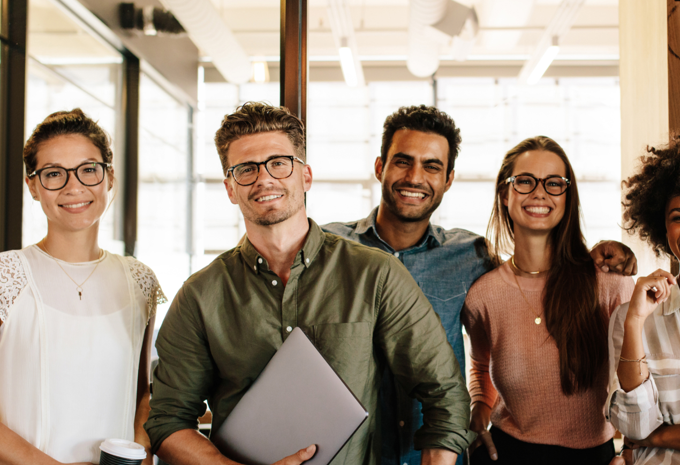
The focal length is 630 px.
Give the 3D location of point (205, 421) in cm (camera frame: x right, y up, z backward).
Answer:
(-47, -67, -227)

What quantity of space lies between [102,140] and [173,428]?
72 centimetres

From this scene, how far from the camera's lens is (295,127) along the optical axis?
150 centimetres

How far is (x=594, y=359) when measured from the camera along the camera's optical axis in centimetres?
159

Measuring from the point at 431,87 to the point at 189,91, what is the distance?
5987mm

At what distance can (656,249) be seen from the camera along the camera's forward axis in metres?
1.82

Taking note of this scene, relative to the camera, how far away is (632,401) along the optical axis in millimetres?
1383

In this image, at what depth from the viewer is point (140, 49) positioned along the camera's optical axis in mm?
2889

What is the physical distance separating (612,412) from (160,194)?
75.8 inches

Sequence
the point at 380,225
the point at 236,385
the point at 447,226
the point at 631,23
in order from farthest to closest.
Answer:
the point at 447,226, the point at 631,23, the point at 380,225, the point at 236,385

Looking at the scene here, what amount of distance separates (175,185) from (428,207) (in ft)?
3.92

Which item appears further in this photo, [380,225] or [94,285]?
[380,225]

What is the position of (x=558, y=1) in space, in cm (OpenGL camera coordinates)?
(241, 254, -683)

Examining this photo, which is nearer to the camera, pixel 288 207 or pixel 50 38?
pixel 288 207

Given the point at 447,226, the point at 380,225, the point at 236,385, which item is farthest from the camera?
the point at 447,226

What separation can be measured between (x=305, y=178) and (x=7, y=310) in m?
0.72

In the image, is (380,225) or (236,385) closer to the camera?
(236,385)

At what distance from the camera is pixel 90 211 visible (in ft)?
5.19

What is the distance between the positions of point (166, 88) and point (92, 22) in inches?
21.9

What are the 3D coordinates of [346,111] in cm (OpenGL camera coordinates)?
(11, 158, -838)

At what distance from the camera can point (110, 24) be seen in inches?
116

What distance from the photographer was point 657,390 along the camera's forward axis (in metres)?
1.44

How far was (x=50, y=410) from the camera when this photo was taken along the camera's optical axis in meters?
1.48
